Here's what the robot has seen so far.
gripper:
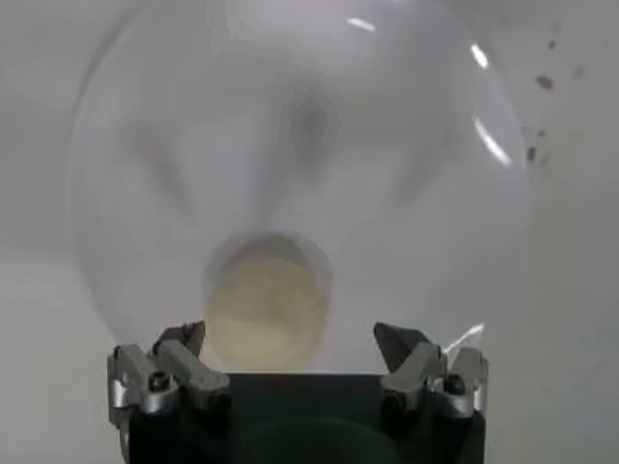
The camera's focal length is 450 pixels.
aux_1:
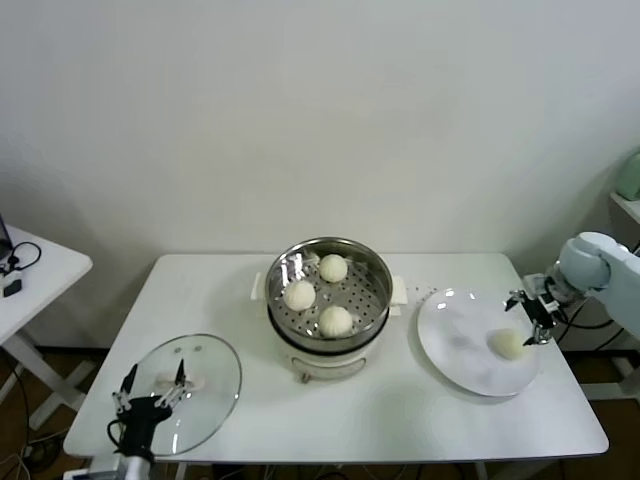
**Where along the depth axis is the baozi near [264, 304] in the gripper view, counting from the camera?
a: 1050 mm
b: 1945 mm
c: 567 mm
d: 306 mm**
d

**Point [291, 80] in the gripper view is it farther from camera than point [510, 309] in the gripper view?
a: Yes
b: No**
b

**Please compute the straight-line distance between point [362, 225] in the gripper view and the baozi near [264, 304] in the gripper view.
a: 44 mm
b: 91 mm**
b

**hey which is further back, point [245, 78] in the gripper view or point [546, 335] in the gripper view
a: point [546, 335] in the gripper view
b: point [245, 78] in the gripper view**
a

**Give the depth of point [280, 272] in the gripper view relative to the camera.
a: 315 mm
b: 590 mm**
a

